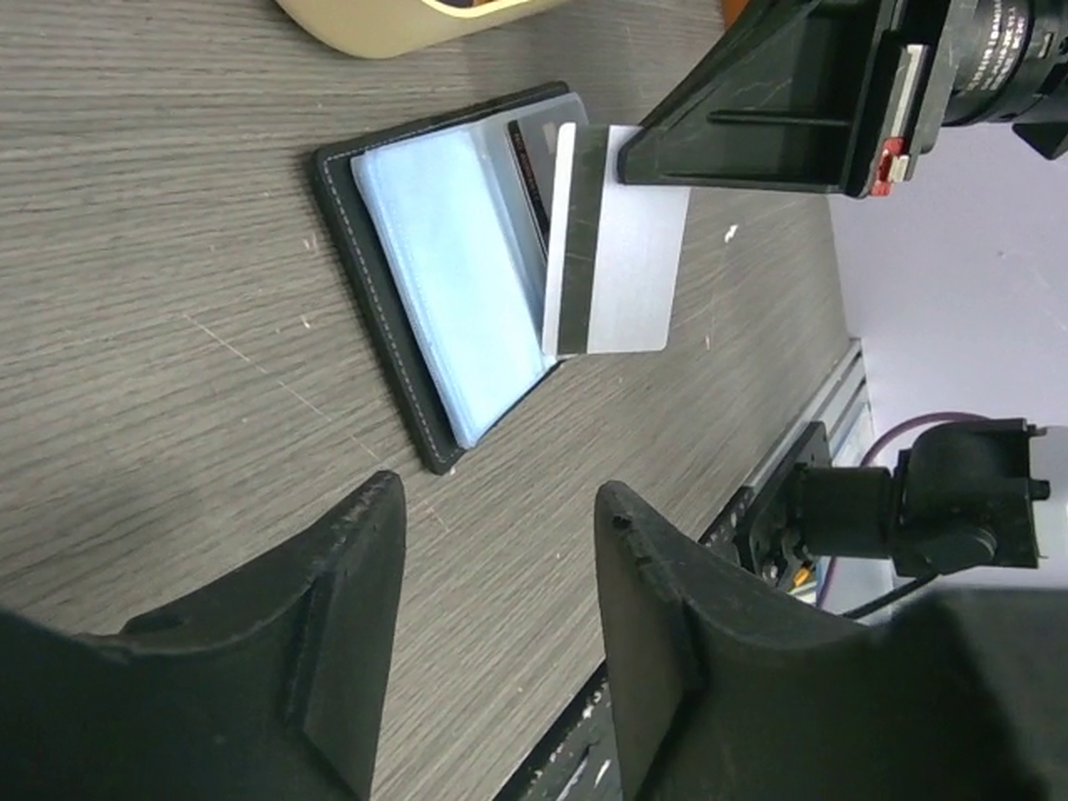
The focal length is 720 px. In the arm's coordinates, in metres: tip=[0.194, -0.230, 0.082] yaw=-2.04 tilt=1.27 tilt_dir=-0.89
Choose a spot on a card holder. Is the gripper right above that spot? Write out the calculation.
Card holder: pixel (334, 184)
Going straight down, the gripper lands at: (290, 501)
Gap right in the image ≈ 0.001 m
Gap up in the image ≈ 0.087 m
Image right, in the arm's axes = (cos(yaw), sin(yaw)) = (cos(-2.04), sin(-2.04)) = (-0.452, -0.892)
Image up, in the arm's axes = (-sin(yaw), cos(yaw)) = (0.892, -0.452)
Move = gap right × image right + gap up × image up = 0.001 × (-0.452, -0.892) + 0.087 × (0.892, -0.452) = (0.077, -0.040) m
Target = tip + move = (0.194, -0.230) + (0.077, -0.040) = (0.271, -0.270) m
Length of the move = √(0.077² + (-0.040)²) = 0.087 m
Lined up (within 0.02 m)? 0.087 ≥ 0.02, so no
